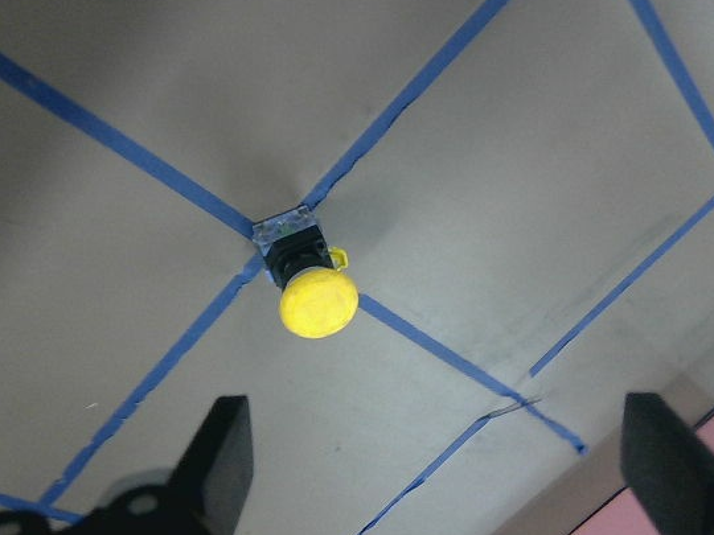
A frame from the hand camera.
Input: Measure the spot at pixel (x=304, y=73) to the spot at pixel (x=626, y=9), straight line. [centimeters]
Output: ~16.5 cm
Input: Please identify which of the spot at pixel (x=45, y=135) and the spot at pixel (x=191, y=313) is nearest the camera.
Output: the spot at pixel (x=45, y=135)
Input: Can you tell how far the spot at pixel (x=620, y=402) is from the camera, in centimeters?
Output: ~51.0 cm
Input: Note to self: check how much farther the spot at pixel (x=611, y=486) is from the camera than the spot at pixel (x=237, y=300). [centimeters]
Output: ~24.6 cm
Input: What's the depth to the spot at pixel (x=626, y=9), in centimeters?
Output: ~30.0 cm
